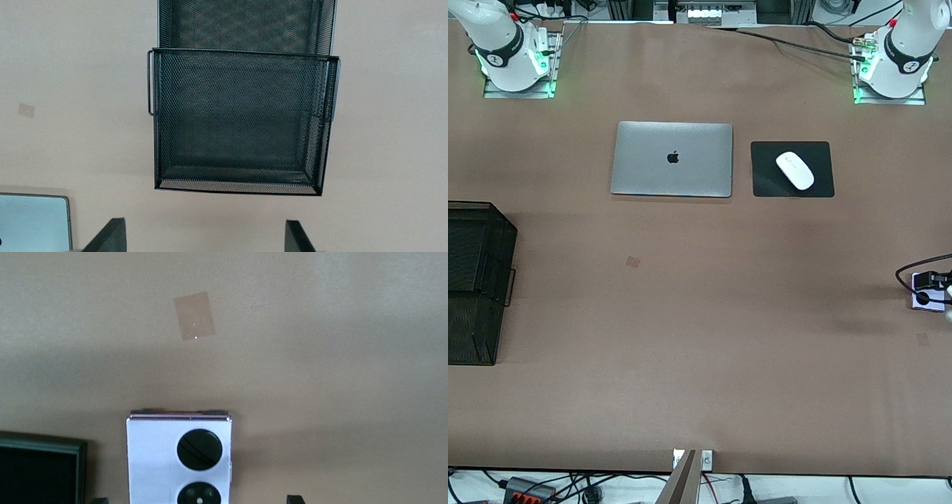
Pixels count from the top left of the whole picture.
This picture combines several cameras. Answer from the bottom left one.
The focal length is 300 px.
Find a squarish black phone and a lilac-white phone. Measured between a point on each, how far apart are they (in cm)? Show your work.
Squarish black phone: at (27, 485), depth: about 21.4 cm
Lilac-white phone: at (178, 468), depth: about 21.5 cm
Difference across the image: about 11.0 cm
Depth difference = 21.5 - 21.4 = 0.1 cm
Distance = sqrt(difference across the image^2 + depth difference^2) = sqrt(11.0^2 + 0.1^2) = 11.0 cm
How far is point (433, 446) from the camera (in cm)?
23.4
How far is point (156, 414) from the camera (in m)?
0.213
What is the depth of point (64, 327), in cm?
20.5
